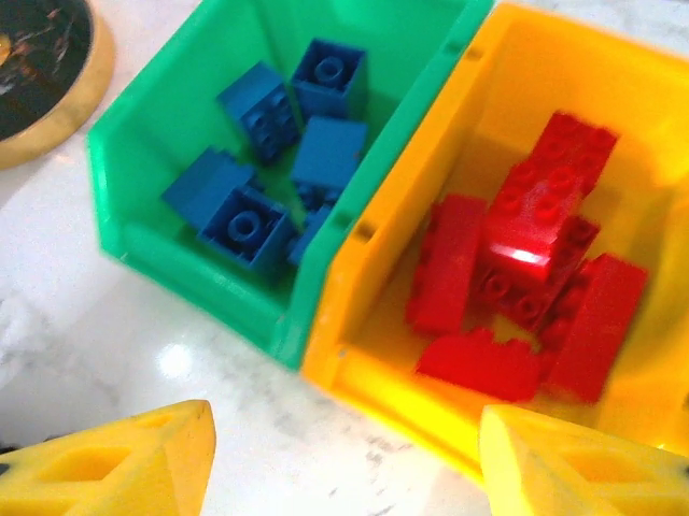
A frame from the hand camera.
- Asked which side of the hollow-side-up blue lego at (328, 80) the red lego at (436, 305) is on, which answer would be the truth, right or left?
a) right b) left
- a
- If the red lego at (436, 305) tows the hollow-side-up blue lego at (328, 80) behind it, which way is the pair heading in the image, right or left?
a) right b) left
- a
